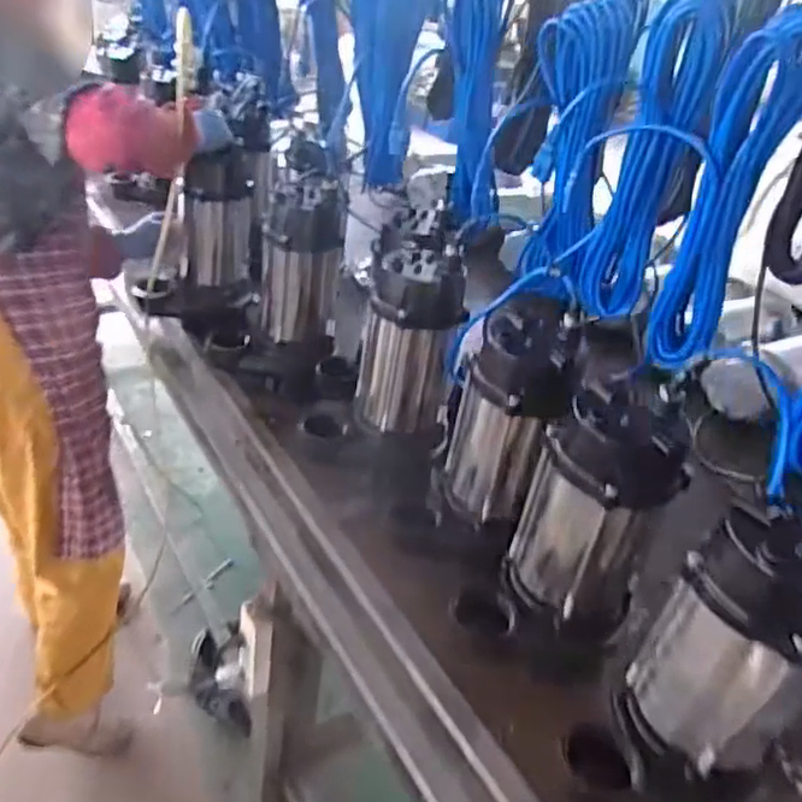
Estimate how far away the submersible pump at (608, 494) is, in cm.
75.3
